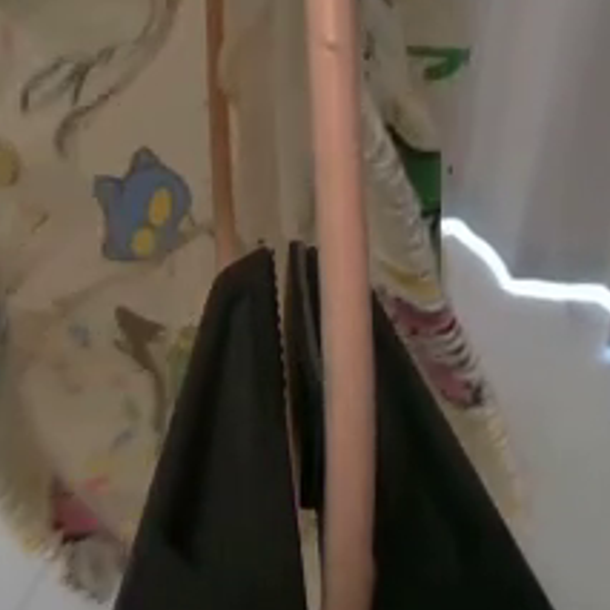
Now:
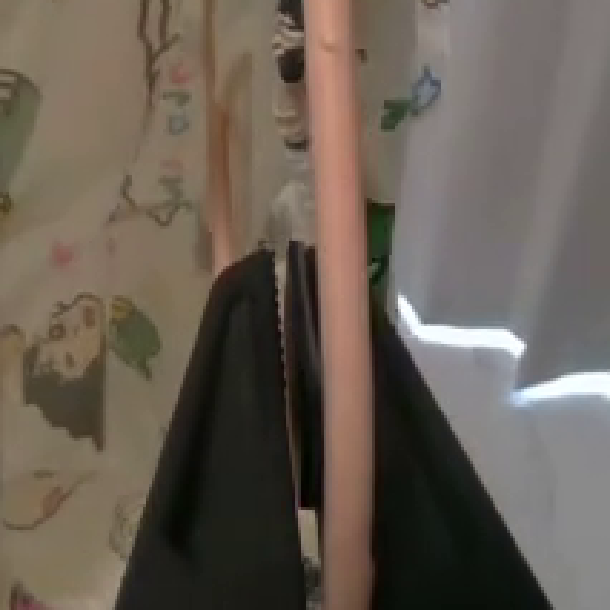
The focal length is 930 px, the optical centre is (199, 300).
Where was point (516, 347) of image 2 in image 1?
out of view
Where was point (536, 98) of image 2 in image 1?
out of view
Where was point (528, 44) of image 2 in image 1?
out of view
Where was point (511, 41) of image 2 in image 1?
out of view
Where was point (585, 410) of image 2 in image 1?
out of view
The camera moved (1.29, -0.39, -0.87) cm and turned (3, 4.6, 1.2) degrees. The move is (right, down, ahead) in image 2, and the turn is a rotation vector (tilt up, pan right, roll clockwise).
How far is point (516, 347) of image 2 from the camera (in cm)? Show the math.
In image 1: out of view, so can't triangulate
Depth by eye ~ 139.8 cm
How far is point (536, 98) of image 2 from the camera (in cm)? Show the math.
In image 1: out of view, so can't triangulate
Depth by eye ~ 116.0 cm
